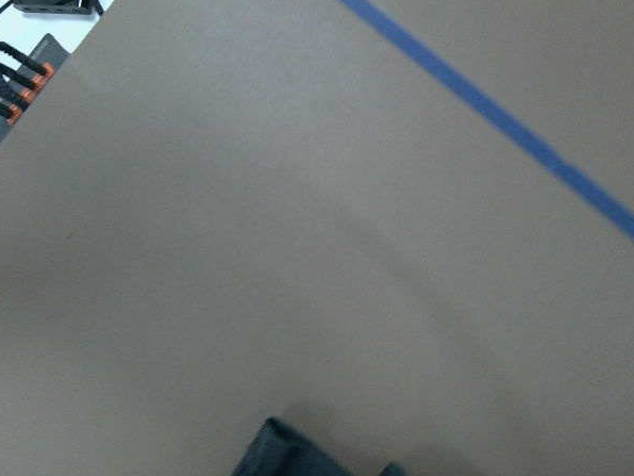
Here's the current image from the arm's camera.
### From where this photo was taken, how far away is the surface at (x=222, y=77)? Round it.
Approximately 12 inches.

### What depth would a depth sensor at the camera report for the surface at (x=17, y=81)? Round it.
Approximately 15 inches.

### What is the distance between the surface at (x=264, y=241) and the surface at (x=416, y=10), measured point to point? Round it.
Approximately 6 inches.

### Estimate the camera's range to the surface at (x=264, y=241). Round it.
Approximately 11 inches.

### Estimate the camera's range to the surface at (x=471, y=283). Round it.
Approximately 10 inches.

### Please report the distance between the lens and the surface at (x=381, y=459). Round it.
Approximately 10 inches.

### How far back from the lens is the surface at (x=336, y=285)? Round it.
Approximately 11 inches.

### So how far away from us is the surface at (x=416, y=10) in this picture? Round it.
Approximately 11 inches.

